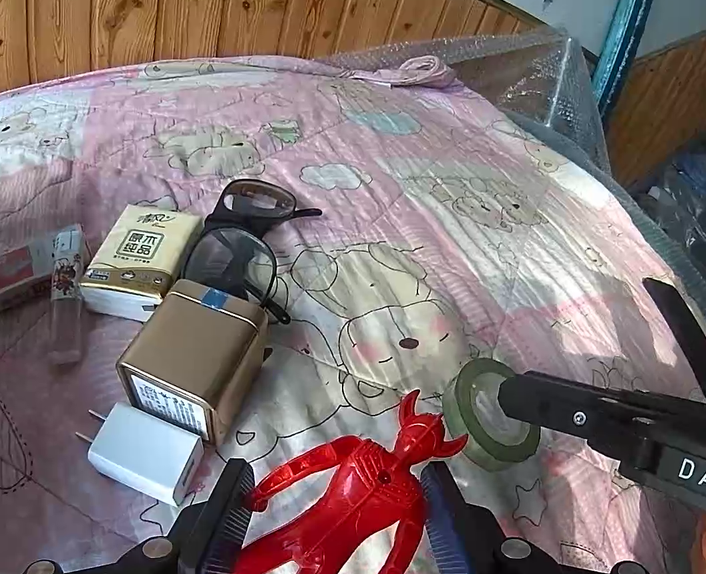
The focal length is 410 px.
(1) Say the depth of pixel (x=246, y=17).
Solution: ~49.8 cm.
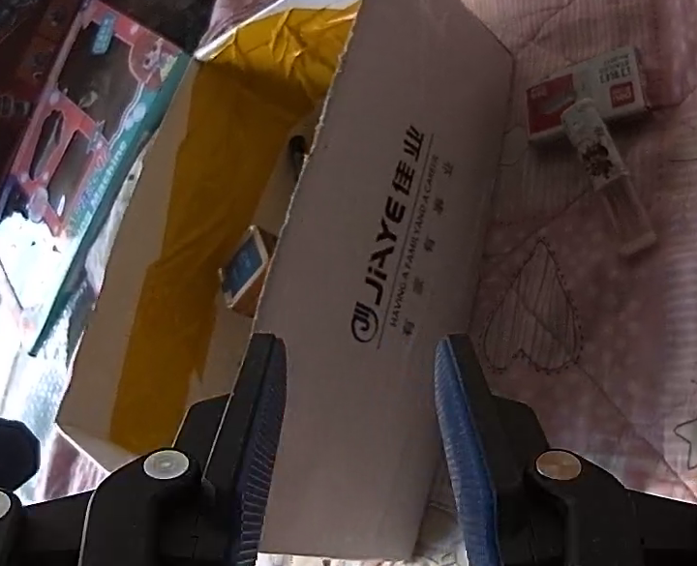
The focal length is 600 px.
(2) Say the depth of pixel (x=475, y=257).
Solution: ~31.4 cm.
